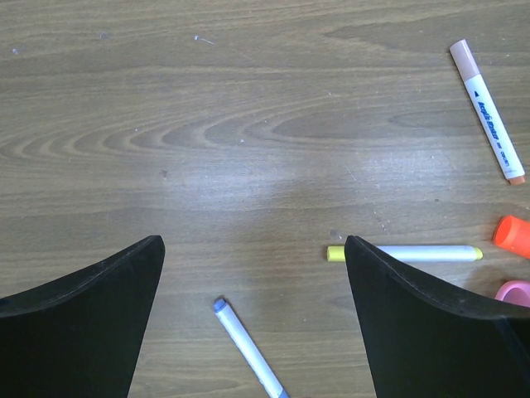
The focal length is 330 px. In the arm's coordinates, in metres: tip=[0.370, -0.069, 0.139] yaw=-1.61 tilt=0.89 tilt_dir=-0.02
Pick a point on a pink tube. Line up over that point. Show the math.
Pink tube: pixel (515, 292)
Spot straight below the gripper: (262, 228)
Gap right in the image ≈ 0.192 m
Gap up in the image ≈ -0.047 m
Image right, in the arm's axes = (cos(yaw), sin(yaw)) = (cos(-1.61), sin(-1.61)) = (-0.039, -0.999)
Image up, in the arm's axes = (-sin(yaw), cos(yaw)) = (0.999, -0.039)
Move = gap right × image right + gap up × image up = 0.192 × (-0.039, -0.999) + (-0.047) × (0.999, -0.039) = (-0.054, -0.190) m
New position = tip + move = (0.370, -0.069) + (-0.054, -0.190) = (0.316, -0.259) m
Length of the move = √((-0.054)² + (-0.190)²) = 0.198 m
Lined up to begin with (within 0.02 m)? 0.198 ≥ 0.02, so no
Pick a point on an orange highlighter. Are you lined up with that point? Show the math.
Orange highlighter: pixel (513, 235)
Spot straight below the gripper: (262, 228)
Gap right in the image ≈ 0.195 m
Gap up in the image ≈ -0.004 m
Image right, in the arm's axes = (cos(yaw), sin(yaw)) = (cos(-1.61), sin(-1.61)) = (-0.039, -0.999)
Image up, in the arm's axes = (-sin(yaw), cos(yaw)) = (0.999, -0.039)
Move = gap right × image right + gap up × image up = 0.195 × (-0.039, -0.999) + (-0.004) × (0.999, -0.039) = (-0.012, -0.195) m
New position = tip + move = (0.370, -0.069) + (-0.012, -0.195) = (0.358, -0.264) m
Length of the move = √((-0.012)² + (-0.195)²) = 0.195 m
Lined up (within 0.02 m)? 0.195 ≥ 0.02, so no
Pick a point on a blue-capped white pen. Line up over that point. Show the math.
Blue-capped white pen: pixel (249, 349)
Spot straight below the gripper: (262, 228)
Gap right in the image ≈ -0.010 m
Gap up in the image ≈ -0.099 m
Image right, in the arm's axes = (cos(yaw), sin(yaw)) = (cos(-1.61), sin(-1.61)) = (-0.039, -0.999)
Image up, in the arm's axes = (-sin(yaw), cos(yaw)) = (0.999, -0.039)
Move = gap right × image right + gap up × image up = -0.010 × (-0.039, -0.999) + (-0.099) × (0.999, -0.039) = (-0.099, 0.014) m
New position = tip + move = (0.370, -0.069) + (-0.099, 0.014) = (0.271, -0.055) m
Length of the move = √((-0.099)² + 0.014²) = 0.100 m
Lined up to begin with (within 0.02 m)? 0.100 ≥ 0.02, so no
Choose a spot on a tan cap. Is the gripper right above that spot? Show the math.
Tan cap: pixel (466, 60)
Spot straight below the gripper: (262, 228)
Gap right in the image ≈ 0.162 m
Gap up in the image ≈ 0.133 m
Image right, in the arm's axes = (cos(yaw), sin(yaw)) = (cos(-1.61), sin(-1.61)) = (-0.039, -0.999)
Image up, in the arm's axes = (-sin(yaw), cos(yaw)) = (0.999, -0.039)
Move = gap right × image right + gap up × image up = 0.162 × (-0.039, -0.999) + 0.133 × (0.999, -0.039) = (0.127, -0.167) m
New position = tip + move = (0.370, -0.069) + (0.127, -0.167) = (0.497, -0.236) m
Length of the move = √(0.127² + (-0.167)²) = 0.210 m
Lined up (within 0.02 m)? 0.210 ≥ 0.02, so no
